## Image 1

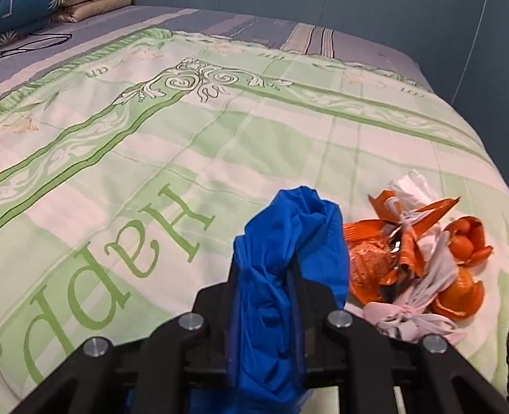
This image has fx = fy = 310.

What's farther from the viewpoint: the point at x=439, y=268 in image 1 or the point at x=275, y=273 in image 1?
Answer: point at x=439, y=268 in image 1
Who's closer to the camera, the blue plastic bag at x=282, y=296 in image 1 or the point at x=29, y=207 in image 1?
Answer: blue plastic bag at x=282, y=296 in image 1
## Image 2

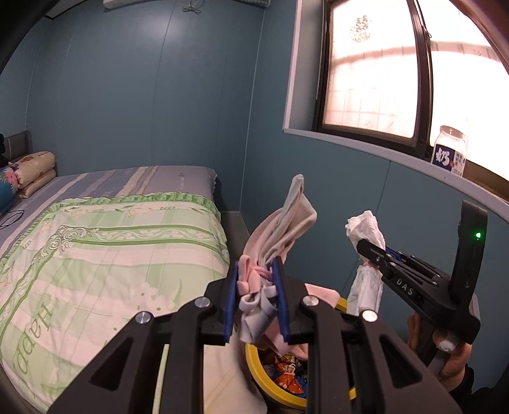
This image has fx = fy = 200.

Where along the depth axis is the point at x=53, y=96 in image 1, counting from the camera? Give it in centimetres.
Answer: 45.5
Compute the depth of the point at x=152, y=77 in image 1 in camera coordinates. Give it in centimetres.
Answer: 53.9
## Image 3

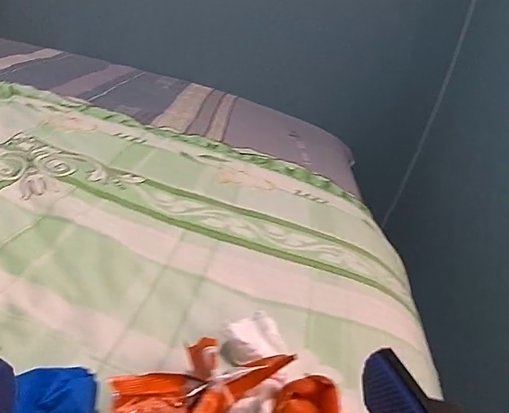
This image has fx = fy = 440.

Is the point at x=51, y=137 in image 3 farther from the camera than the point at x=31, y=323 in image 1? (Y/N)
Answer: Y
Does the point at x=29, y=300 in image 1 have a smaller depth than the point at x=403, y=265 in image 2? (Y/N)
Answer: N
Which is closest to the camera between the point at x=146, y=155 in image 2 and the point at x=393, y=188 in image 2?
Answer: point at x=393, y=188 in image 2
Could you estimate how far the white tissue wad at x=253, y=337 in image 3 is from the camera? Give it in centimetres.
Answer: 38.3
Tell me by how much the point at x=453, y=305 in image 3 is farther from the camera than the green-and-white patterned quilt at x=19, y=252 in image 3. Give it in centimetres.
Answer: 68.7
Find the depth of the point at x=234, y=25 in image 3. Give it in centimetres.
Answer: 164.9
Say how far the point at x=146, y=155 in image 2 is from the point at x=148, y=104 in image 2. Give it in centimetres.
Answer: 47.6
